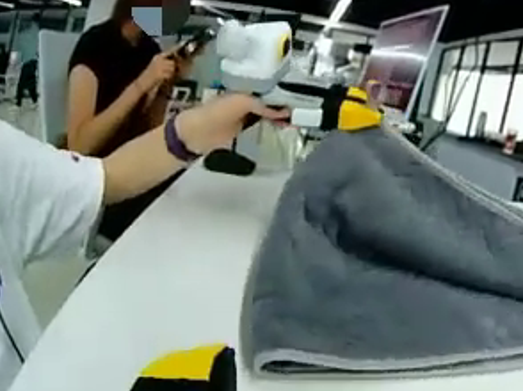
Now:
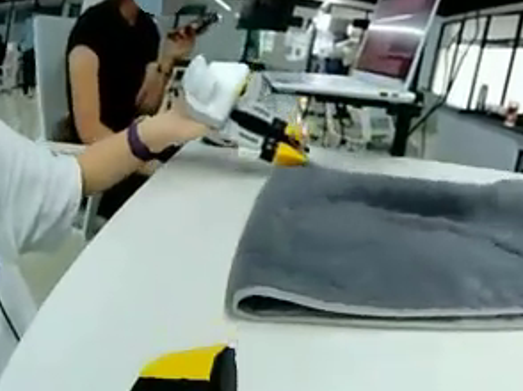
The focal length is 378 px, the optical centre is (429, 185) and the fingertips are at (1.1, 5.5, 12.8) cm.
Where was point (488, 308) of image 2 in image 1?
[505, 347]
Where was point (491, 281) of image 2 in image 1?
[504, 318]
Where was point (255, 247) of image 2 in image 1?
[270, 290]
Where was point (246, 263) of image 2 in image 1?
[262, 313]
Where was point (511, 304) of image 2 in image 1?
out of view
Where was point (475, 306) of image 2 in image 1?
[493, 346]
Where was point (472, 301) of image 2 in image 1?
[489, 341]
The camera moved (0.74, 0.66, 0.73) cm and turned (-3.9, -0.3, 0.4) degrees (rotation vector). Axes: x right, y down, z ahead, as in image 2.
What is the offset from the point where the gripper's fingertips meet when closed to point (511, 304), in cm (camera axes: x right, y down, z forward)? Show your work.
In image 1: out of view, so can't triangulate
Depth ≈ 28.0 cm
Right of the camera ≈ 6.4 cm
Down from the camera ≈ 9.3 cm
Offset = (right, down, depth) - fingertips = (6.4, 9.3, 28.0) - (1.1, 5.5, 12.8) = (5.3, 3.8, 15.2) cm
Is that point where the fingertips would close? no
